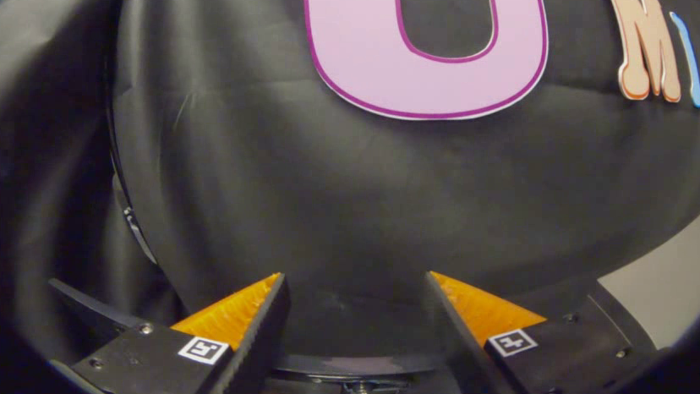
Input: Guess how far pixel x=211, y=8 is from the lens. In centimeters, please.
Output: 20.6 cm
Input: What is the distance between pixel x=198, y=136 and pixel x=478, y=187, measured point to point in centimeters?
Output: 31.6 cm
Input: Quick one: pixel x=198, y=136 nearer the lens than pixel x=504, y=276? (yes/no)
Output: Yes
